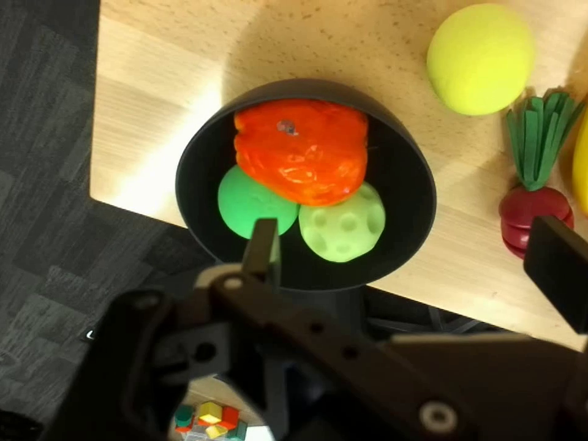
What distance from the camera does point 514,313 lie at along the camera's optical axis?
0.441 metres

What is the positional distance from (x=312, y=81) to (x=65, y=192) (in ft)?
5.151

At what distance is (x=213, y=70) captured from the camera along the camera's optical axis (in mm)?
308

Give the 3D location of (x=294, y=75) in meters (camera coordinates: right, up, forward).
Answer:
(0.001, 0.097, 0.303)

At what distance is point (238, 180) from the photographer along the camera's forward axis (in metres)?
0.306

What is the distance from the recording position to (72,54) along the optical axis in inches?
50.18

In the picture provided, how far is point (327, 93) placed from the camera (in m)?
0.246

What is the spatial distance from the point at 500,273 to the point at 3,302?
7.527ft

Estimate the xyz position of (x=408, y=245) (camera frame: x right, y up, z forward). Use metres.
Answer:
(0.079, -0.017, 0.305)

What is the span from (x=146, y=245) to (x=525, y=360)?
178.2 cm

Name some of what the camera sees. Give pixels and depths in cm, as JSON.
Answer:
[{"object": "yellow ball", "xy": [481, 57], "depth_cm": 22.6}, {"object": "orange-red pepper", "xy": [304, 150], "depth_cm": 25.8}, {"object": "pale green dimpled ball", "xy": [342, 224], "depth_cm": 29.8}]

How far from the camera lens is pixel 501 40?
22.2cm

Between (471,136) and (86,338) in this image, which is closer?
(471,136)

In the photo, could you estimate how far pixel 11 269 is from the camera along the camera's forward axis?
195.8 cm

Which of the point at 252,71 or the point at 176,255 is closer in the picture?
the point at 252,71

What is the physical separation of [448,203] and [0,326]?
2.503m

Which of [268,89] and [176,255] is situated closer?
[268,89]

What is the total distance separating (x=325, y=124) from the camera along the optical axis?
10.00 inches
